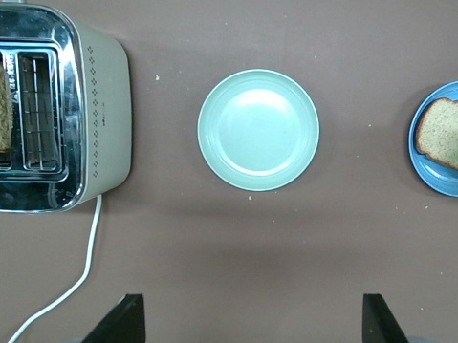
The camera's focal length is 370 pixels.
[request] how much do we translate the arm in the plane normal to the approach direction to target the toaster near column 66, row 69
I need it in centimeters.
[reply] left 24.0 cm, up 14.7 cm
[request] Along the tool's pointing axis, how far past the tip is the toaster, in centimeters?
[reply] 28.1 cm
